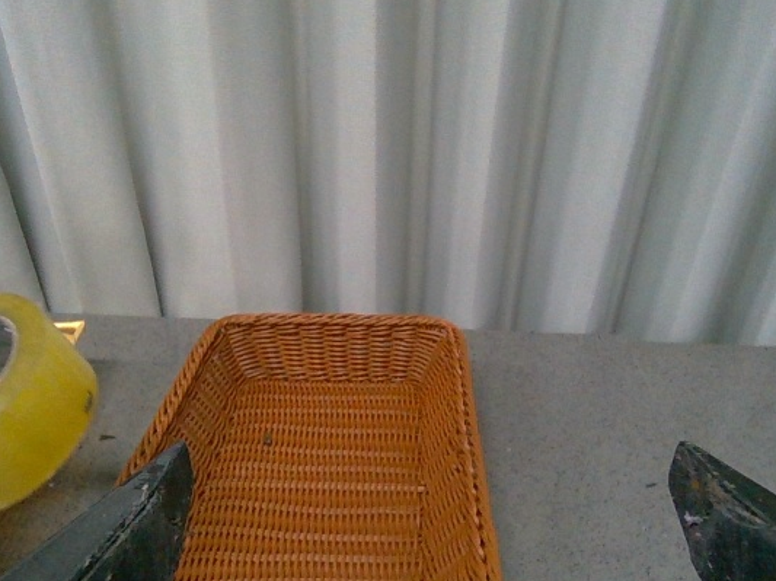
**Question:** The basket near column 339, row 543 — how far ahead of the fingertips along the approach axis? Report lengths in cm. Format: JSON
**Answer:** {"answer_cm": 19.7}

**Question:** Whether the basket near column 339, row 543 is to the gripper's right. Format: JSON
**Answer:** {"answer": false}

